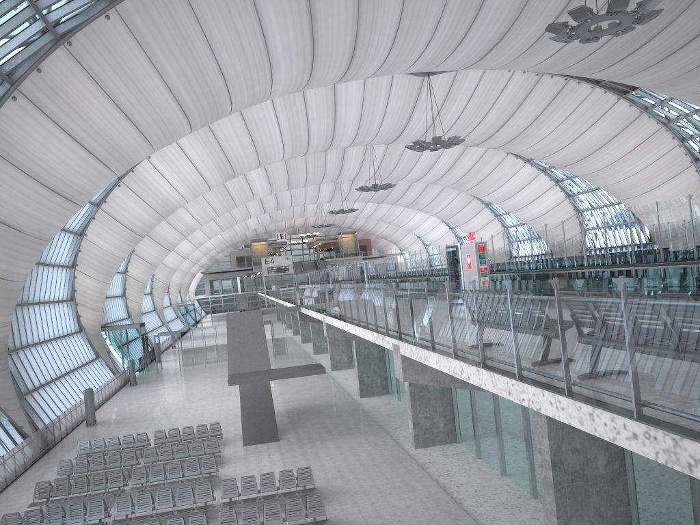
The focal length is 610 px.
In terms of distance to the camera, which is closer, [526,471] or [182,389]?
[526,471]

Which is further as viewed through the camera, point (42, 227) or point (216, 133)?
point (216, 133)

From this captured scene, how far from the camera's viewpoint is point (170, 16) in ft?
71.8

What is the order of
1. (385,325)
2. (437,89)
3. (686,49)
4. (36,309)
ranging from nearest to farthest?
(385,325), (686,49), (36,309), (437,89)

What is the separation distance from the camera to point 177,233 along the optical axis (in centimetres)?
6140

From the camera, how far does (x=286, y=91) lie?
30.6m

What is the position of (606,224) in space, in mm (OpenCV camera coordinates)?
(6330, -938, 14988)

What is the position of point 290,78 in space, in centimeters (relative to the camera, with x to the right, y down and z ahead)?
(-279, -867, 2863)

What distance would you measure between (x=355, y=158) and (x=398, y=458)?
45.1 meters

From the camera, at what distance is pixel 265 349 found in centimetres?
2534

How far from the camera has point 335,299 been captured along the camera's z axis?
59.7ft

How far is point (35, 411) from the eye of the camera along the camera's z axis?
92.9 ft

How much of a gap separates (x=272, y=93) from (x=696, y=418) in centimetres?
2836

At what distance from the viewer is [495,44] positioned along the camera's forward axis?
30.1 m

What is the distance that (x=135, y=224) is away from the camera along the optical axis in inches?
1689

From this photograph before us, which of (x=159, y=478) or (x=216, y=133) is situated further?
(x=216, y=133)

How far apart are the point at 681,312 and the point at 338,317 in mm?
14283

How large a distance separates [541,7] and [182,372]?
35.8 m

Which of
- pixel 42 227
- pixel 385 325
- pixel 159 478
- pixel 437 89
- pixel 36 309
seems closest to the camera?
pixel 385 325

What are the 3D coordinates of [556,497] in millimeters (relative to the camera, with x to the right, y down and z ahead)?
(3955, 4506, 11632)

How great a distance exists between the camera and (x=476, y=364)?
24.5 feet

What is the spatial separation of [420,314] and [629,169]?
153 feet

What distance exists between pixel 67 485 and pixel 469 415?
1294 centimetres
